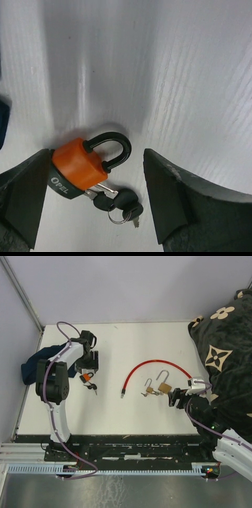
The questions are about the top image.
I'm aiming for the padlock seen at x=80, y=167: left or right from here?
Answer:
left
